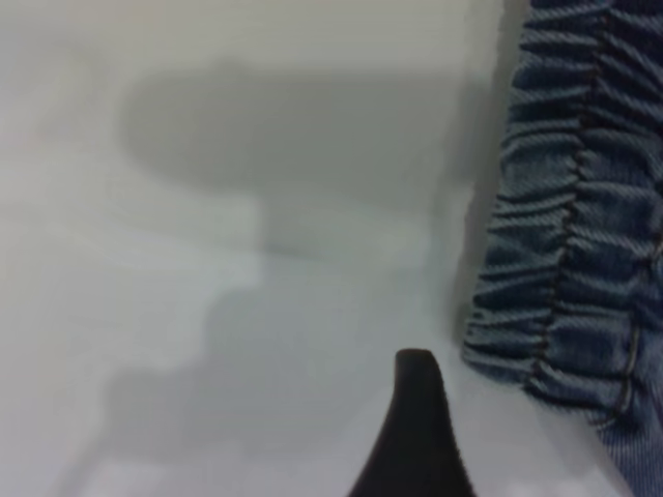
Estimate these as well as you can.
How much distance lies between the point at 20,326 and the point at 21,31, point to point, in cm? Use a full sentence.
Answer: The distance separating the point at 20,326 and the point at 21,31 is roughly 7.3 centimetres.
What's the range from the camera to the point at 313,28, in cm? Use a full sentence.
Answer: The point at 313,28 lies at roughly 16.1 centimetres from the camera.
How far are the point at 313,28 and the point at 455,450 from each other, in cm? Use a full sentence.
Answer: In the real scene, the point at 313,28 and the point at 455,450 are separated by 11.3 centimetres, point to point.
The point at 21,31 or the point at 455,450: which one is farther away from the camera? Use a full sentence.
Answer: Between the point at 21,31 and the point at 455,450, the object deeper in the scene is the point at 21,31.
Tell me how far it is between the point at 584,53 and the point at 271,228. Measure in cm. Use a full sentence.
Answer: The direct distance between the point at 584,53 and the point at 271,228 works out to 8.6 centimetres.
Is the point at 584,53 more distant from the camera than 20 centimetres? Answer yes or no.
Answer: No
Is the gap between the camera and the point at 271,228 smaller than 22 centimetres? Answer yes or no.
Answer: Yes
